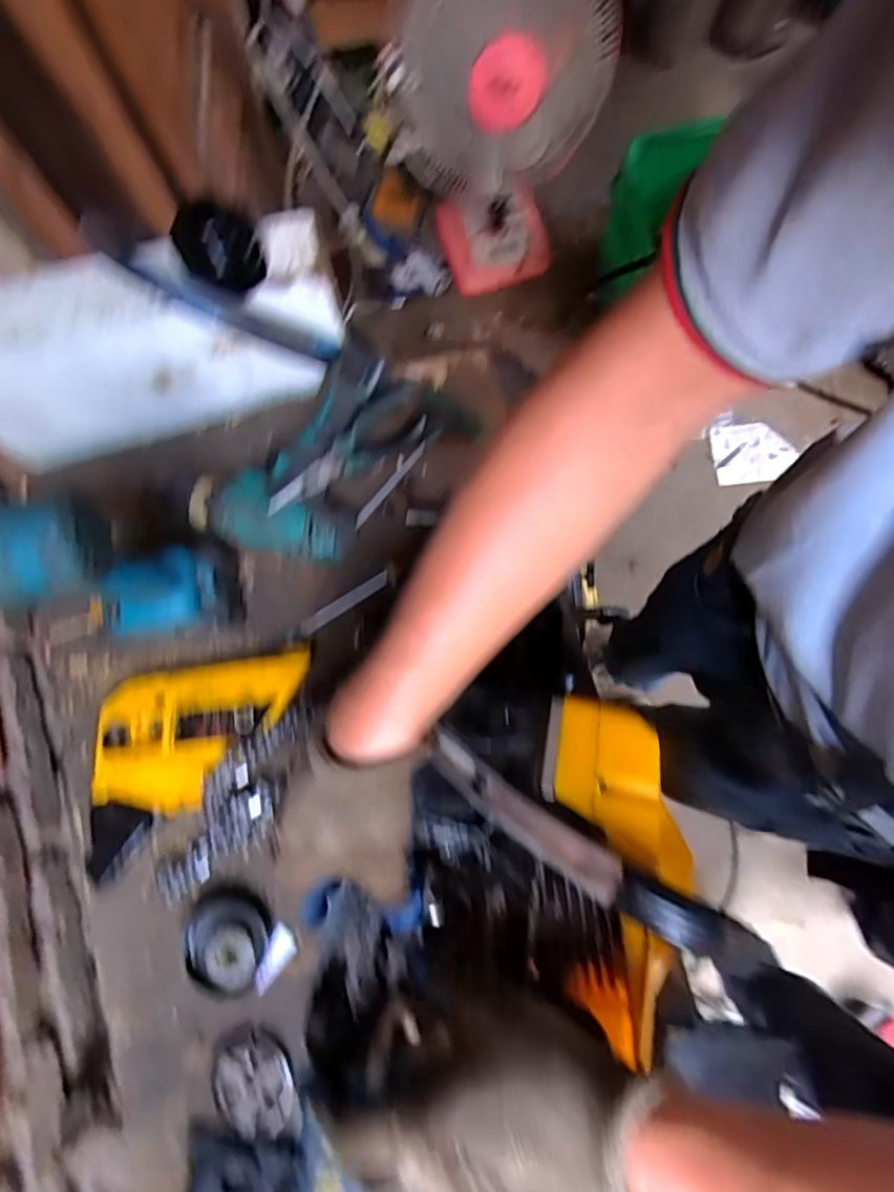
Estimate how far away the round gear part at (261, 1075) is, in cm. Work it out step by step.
Edge pixels: (254, 1025), (254, 1139)
Real size ≈ 9.3 cm
Size in the image = 1139 - 1025 = 114 px
Focal length ≈ 590 px
Depth = focal length * real size / size in the image = 590 * 9.3 / 114 = 48.1 cm
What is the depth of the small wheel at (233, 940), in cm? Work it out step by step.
Edge pixels: (226, 882), (226, 999)
Real size ≈ 9.6 cm
Size in the image = 999 - 882 = 117 px
Depth = focal length * real size / size in the image = 590 * 9.6 / 117 = 48.4 cm
